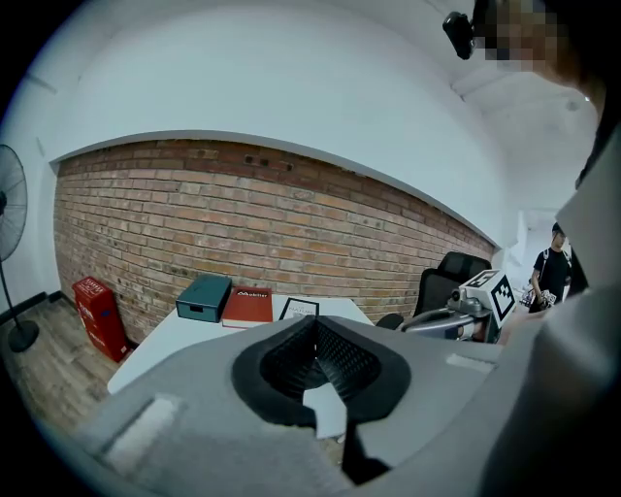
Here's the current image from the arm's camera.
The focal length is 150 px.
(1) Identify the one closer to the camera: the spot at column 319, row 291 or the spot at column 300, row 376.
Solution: The spot at column 300, row 376
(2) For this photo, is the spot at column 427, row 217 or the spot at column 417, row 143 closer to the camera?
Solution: The spot at column 417, row 143
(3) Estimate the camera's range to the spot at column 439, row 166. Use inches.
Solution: 26.4 inches
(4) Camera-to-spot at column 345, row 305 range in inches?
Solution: 29.1 inches
